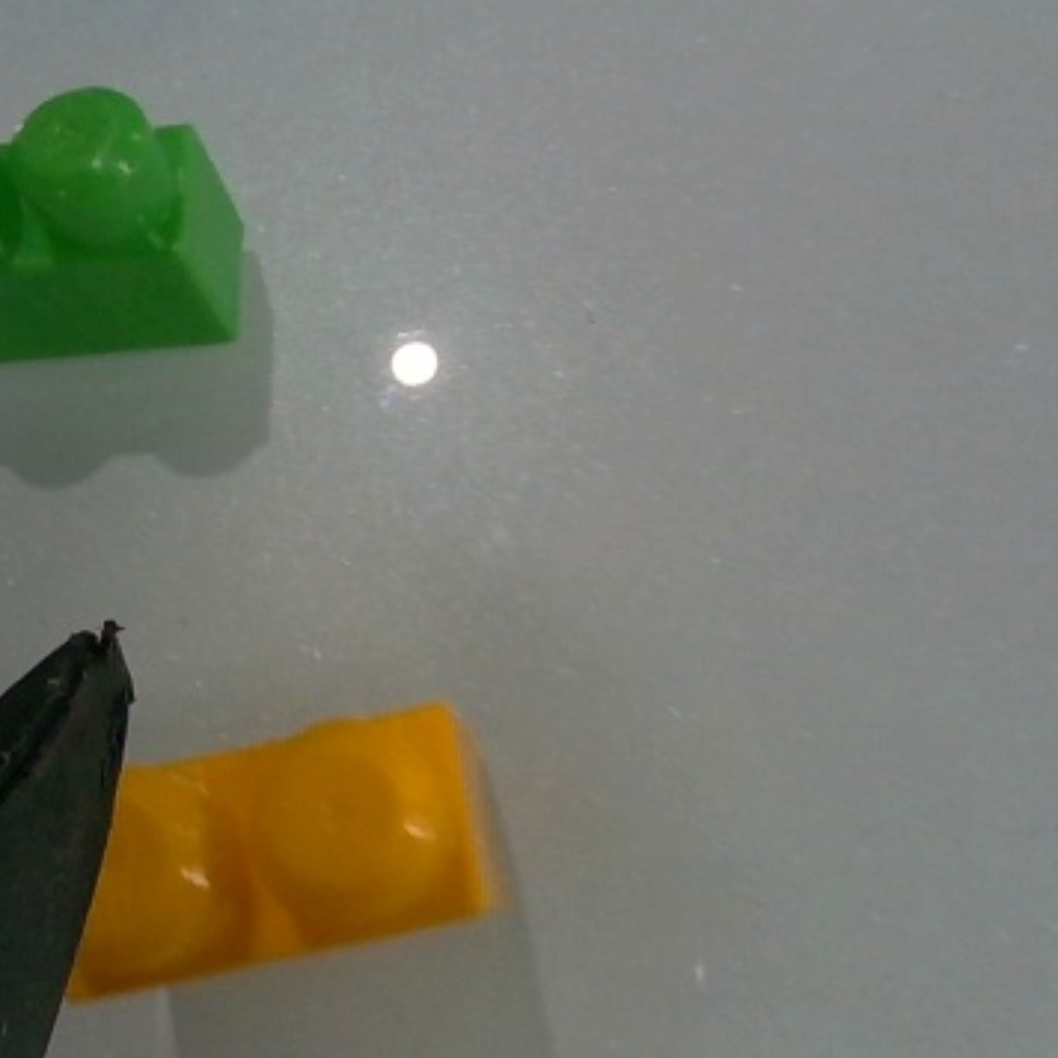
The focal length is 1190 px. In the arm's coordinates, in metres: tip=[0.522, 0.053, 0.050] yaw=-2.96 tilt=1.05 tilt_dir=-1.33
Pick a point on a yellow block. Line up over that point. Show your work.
Yellow block: at (295, 848)
Where the gripper would land: (571, 840)
Gap right in the image ≈ -0.038 m
Gap up in the image ≈ -0.008 m
Image right, in the arm's axes = (cos(yaw), sin(yaw)) = (cos(-2.96), sin(-2.96)) = (-0.984, -0.181)
Image up, in the arm's axes = (-sin(yaw), cos(yaw)) = (0.181, -0.984)
Move = gap right · image right + gap up · image up = -0.038 · (-0.984, -0.181) + (-0.008) · (0.181, -0.984) = (0.036, 0.015) m
Goal = tip + move = (0.522, 0.053) + (0.036, 0.015) = (0.558, 0.068) m
Distance to move = √(0.036² + 0.015²) = 0.039 m
Lined up before moving (within 0.02 m)? 0.039 ≥ 0.02, so no
